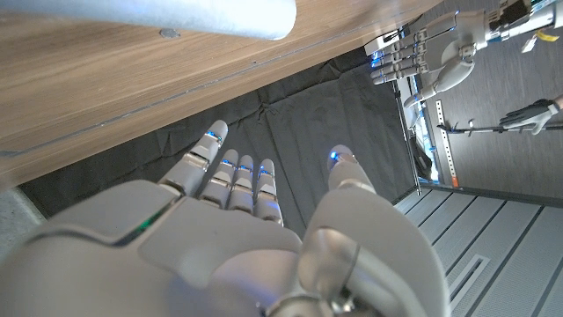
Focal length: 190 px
Along the camera's viewing axis, the spot at 321,85 is 906 millimeters out.
The spot at 500,50 sits 1276 millimeters from the camera.
The distance between the lens and the spot at 288,166 is 906 millimeters.
Weighing the spot at 100,136 against the spot at 359,82 for camera distance, the nearer is the spot at 100,136.
